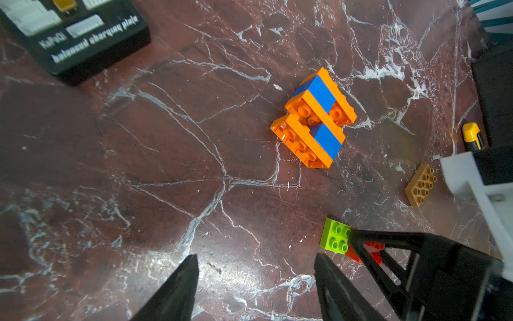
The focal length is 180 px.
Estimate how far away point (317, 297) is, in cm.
20.6
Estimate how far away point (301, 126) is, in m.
0.164
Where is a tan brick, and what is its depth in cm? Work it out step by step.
Position in the image: (420, 184)
Endpoints: (409, 202), (431, 168)
Size in pixels = sqrt((431 - 409)**2 + (202 - 168)**2) = 40 px
Physical size ~ 6.4 cm
Depth = focal length * physical size / size in pixels = 180 * 6.4 / 40 = 28.8 cm
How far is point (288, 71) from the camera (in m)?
0.197
